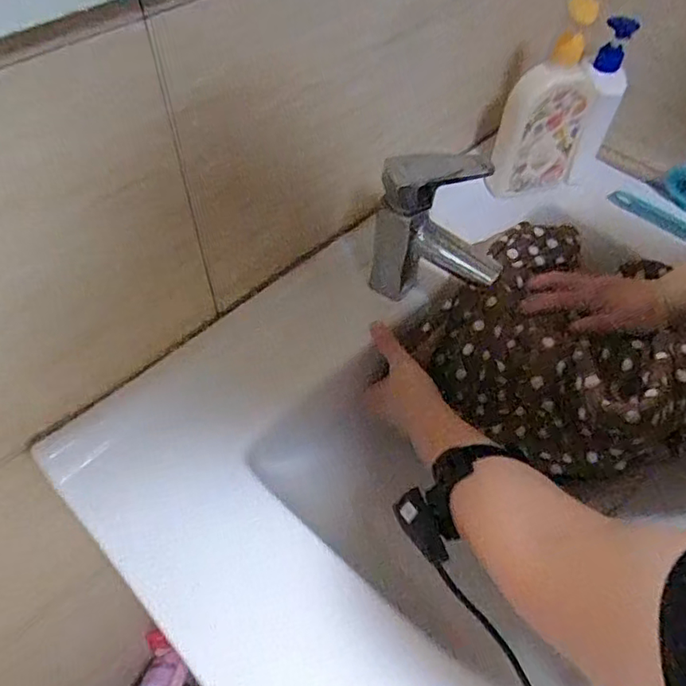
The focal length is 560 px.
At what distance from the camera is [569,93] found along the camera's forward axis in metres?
0.65

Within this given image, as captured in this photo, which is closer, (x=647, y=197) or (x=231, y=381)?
(x=231, y=381)

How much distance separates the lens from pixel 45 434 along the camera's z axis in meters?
0.50

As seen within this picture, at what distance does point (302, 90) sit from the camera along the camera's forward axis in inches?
19.77

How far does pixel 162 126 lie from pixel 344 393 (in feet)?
1.03

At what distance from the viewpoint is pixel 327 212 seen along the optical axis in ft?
2.04

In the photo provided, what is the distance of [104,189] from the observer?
0.41m

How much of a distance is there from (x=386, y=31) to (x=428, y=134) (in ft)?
0.59

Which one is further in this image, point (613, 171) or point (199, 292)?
point (613, 171)

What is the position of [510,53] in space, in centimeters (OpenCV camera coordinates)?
(21.1, -36.5, 70.2)

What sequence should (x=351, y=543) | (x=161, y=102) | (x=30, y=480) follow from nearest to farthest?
(x=161, y=102), (x=30, y=480), (x=351, y=543)

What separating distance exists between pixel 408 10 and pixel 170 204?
11.66 inches

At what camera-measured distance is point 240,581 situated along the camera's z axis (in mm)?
474

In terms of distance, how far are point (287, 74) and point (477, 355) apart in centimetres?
32.7

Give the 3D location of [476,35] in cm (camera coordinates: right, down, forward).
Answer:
(15.2, -35.1, 63.5)

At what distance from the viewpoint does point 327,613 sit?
0.47 meters

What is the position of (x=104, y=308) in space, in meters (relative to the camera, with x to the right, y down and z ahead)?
(-0.204, -0.030, 0.477)

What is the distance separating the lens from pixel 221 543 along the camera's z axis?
49.4cm

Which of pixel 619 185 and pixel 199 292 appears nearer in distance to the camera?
pixel 199 292

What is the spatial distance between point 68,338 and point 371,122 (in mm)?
375

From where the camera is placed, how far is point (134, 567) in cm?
47.1

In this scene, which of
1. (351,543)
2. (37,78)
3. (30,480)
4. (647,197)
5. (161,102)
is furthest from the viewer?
(647,197)

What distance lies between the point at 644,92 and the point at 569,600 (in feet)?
2.08
